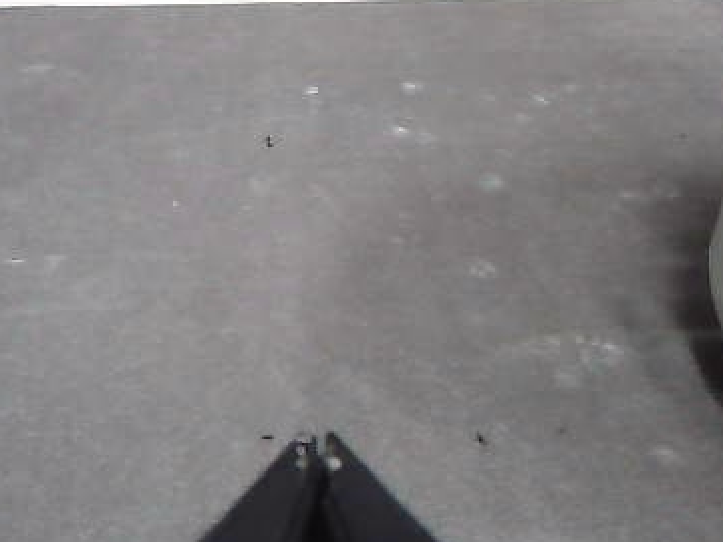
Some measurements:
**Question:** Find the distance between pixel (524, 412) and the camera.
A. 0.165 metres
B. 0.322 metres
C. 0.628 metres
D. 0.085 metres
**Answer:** B

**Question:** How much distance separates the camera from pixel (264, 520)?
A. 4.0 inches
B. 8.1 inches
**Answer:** A

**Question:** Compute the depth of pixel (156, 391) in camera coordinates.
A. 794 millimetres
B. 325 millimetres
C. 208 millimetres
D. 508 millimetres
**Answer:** B

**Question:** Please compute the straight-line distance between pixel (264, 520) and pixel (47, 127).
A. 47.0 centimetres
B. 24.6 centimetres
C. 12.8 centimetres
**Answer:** A

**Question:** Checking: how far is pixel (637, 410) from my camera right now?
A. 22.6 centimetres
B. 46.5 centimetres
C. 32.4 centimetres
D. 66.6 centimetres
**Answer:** C

